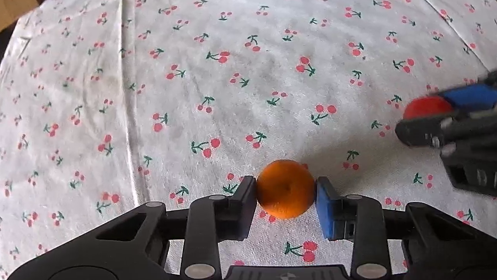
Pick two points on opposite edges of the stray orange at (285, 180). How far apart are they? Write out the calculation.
True size ≈ 3.0 cm
Edges: (285, 159), (285, 218)
Apparent size = 218 - 159 = 59 px
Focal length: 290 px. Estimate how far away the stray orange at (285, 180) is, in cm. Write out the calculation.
Distance = focal length × true size / apparent size = 290 × 3.0 / 59 = 14.7 cm
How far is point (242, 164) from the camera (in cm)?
17.7
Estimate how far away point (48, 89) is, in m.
0.202
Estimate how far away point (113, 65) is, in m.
0.215
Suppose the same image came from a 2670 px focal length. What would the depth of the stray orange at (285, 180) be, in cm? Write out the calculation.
Distance = focal length × true size / apparent size = 2670 × 3.0 / 59 = 135.8 cm
